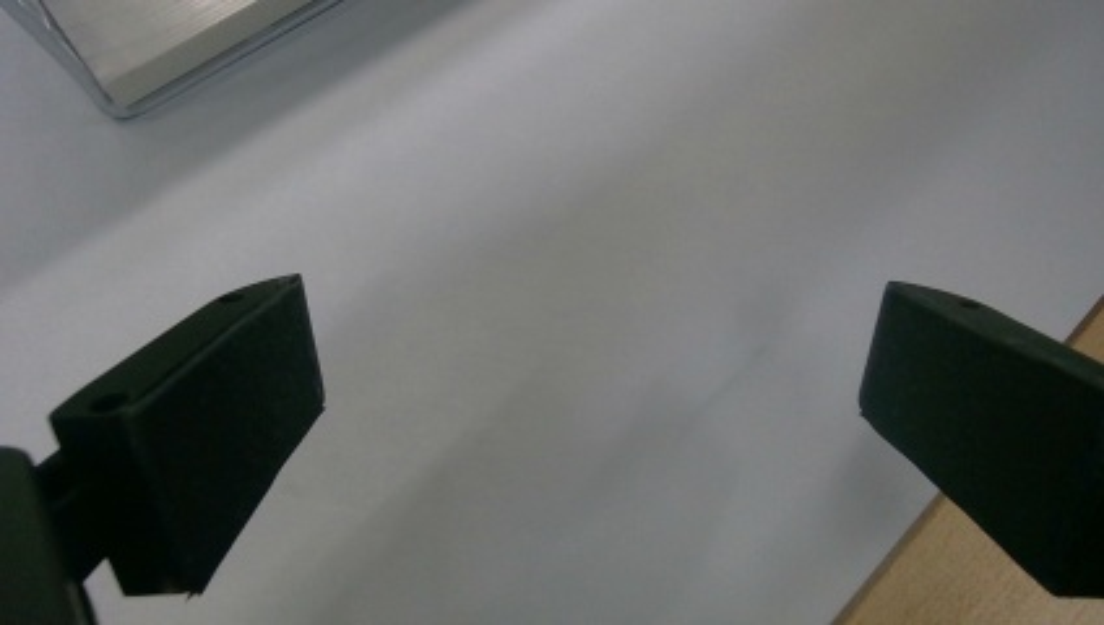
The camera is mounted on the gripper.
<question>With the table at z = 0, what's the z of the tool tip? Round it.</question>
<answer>The drop is 3 centimeters.</answer>
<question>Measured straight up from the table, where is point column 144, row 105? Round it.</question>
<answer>It's 0 centimeters up.</answer>
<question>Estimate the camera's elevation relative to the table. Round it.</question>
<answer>It's 13 centimeters up.</answer>
